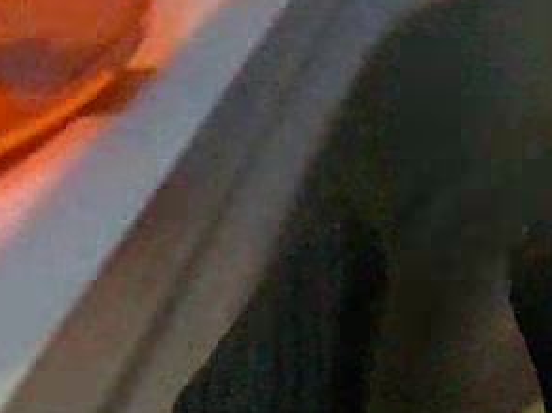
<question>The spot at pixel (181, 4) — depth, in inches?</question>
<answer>It's roughly 12.6 in from the lens.</answer>
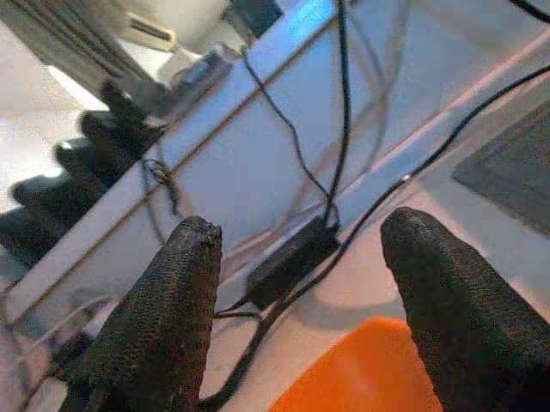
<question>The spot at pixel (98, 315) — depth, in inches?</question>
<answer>It's roughly 18.0 in from the lens.</answer>
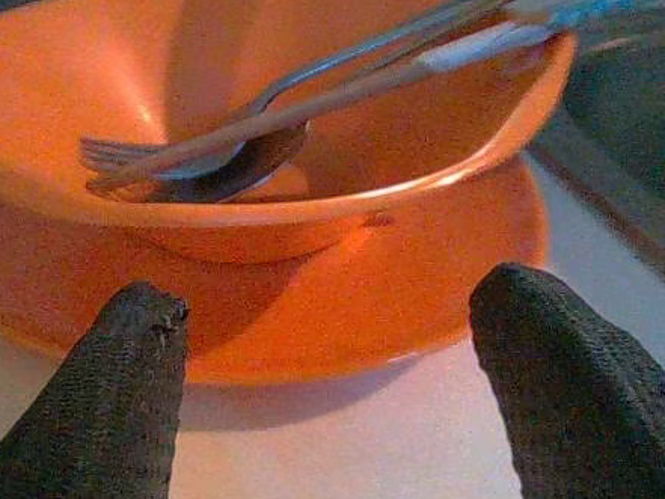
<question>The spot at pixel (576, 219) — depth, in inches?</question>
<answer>It's roughly 9.8 in from the lens.</answer>
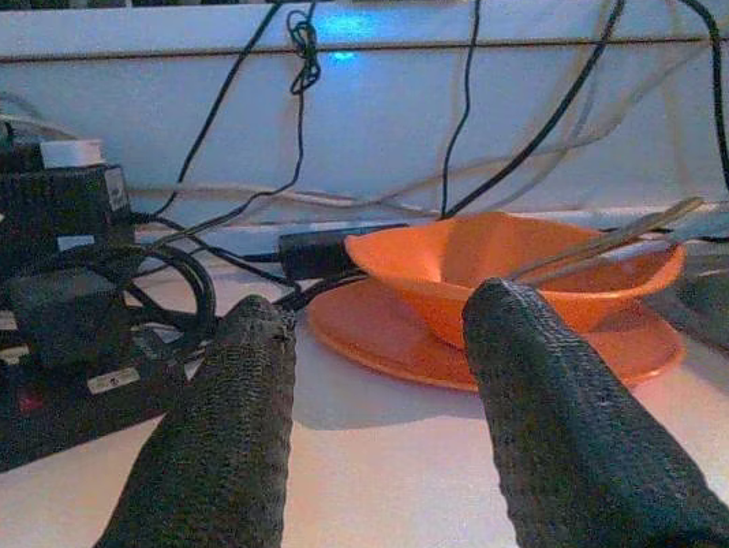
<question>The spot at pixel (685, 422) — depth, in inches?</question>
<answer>It's roughly 11.3 in from the lens.</answer>
